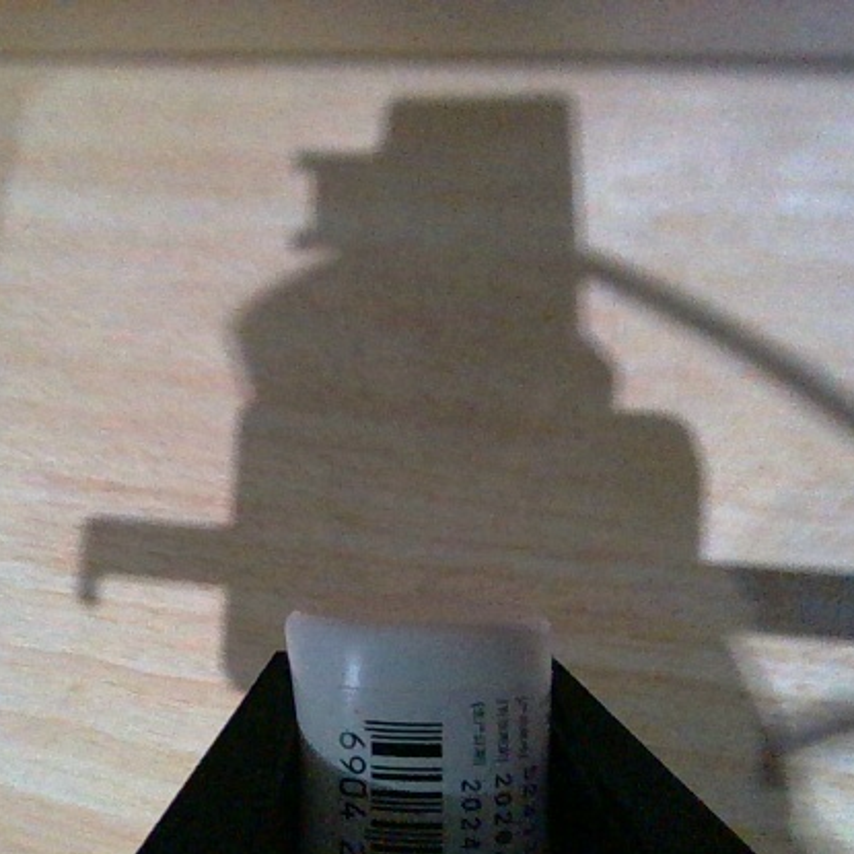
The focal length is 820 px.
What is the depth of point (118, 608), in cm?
20.1
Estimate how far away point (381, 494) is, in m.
0.19
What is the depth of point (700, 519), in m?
0.18
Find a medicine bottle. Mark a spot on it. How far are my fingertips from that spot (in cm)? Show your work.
Where the fingertips would meet: pixel (406, 687), depth ~ 10.0 cm
Medicine bottle: pixel (418, 824), depth ~ 7.9 cm
Ahead = object depth - fingertip depth = 7.9 - 10.0 = -2.1 cm
Right of the fingertips ~ -0.1 cm
Down from the fingertips ~ 0.8 cm
Straight-line distance = sqrt(ahead**2 + right**2 + down**2) = sqrt((-2.1)**2 + (-0.1)**2 + 0.8**2) = 2.2 cm
